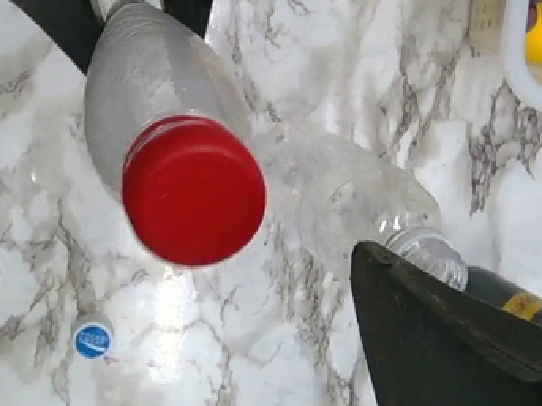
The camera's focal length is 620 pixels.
How far is the spot at (x=335, y=209) from where the picture was taken? Give it in centimeters. Round it.
Depth: 31 cm.
Would you say the spot at (x=10, y=5) or the spot at (x=381, y=138) is farther from the camera?
The spot at (x=381, y=138), it's more distant.
Compare the depth of the spot at (x=323, y=288) and the spot at (x=427, y=386). Which is farther?
Looks like the spot at (x=323, y=288).
Distance from the spot at (x=335, y=209) to the spot at (x=381, y=138)? Give it in centimeters. Round it.
Somewhere around 18 cm.
Camera-to-spot at (x=392, y=8) range? Give it in centimeters. Round it.
45 cm.
Next, the distance between the spot at (x=237, y=379) and the spot at (x=323, y=288). Give it in centimeters. Round it.
roughly 10 cm
